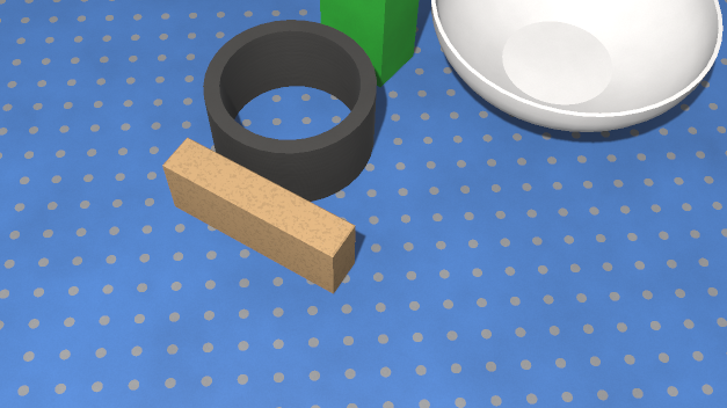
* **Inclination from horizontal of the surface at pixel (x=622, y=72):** 27 degrees
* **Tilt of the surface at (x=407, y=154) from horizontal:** 0 degrees
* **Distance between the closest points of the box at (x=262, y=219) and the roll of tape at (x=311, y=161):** 0.8 cm
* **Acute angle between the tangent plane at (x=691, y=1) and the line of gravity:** 23 degrees
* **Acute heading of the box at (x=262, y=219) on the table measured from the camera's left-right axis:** 31 degrees
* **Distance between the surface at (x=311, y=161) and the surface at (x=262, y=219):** 4.3 cm
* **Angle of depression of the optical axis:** 58 degrees
